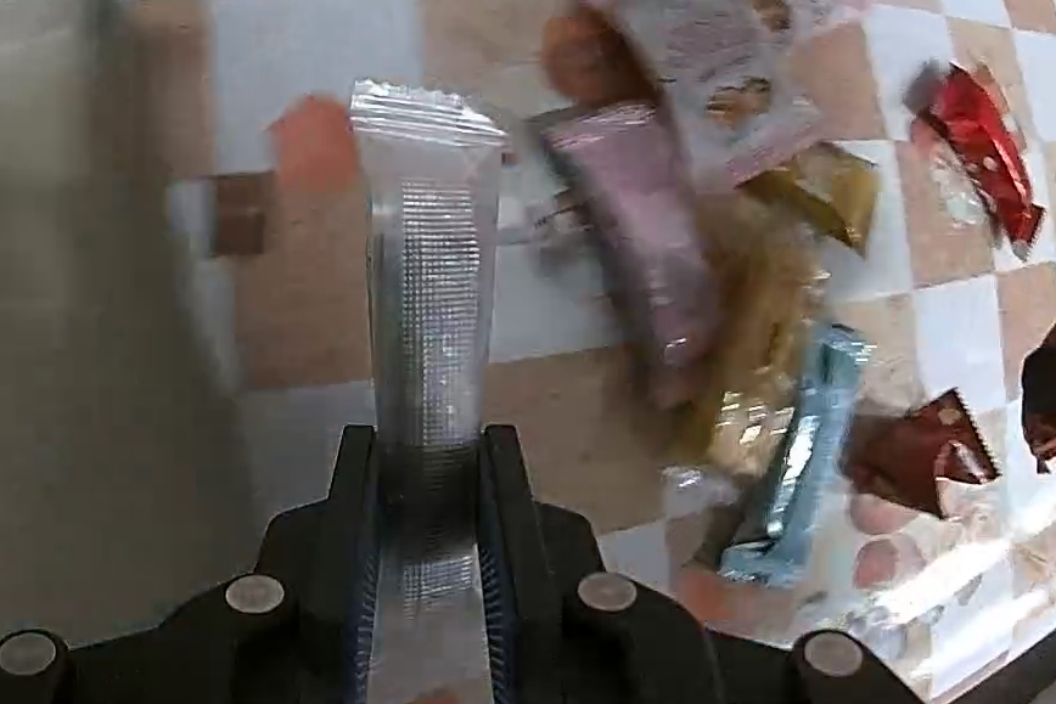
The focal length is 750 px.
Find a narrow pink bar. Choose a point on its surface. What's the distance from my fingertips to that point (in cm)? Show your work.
Where the fingertips would meet: at (426, 456), depth ≈ 13.1 cm
Narrow pink bar: at (636, 235), depth ≈ 24.2 cm
Ahead = object depth − fingertip depth = 24.2 − 13.1 = 11.1 cm
Right of the fingertips ≈ 6.9 cm
Down from the fingertips ≈ -4.4 cm
Distance = √(ahead² + right² + down²) = √(11.1² + 6.9² + (-4.4)²) = 13.8 cm
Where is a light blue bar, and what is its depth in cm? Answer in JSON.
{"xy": [802, 443], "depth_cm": 24.0}
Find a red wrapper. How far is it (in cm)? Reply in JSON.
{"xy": [979, 152], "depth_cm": 27.4}
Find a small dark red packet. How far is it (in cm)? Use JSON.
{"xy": [924, 449], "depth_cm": 23.8}
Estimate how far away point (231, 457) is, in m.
0.211
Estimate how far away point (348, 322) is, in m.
0.224
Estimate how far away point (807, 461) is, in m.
0.240
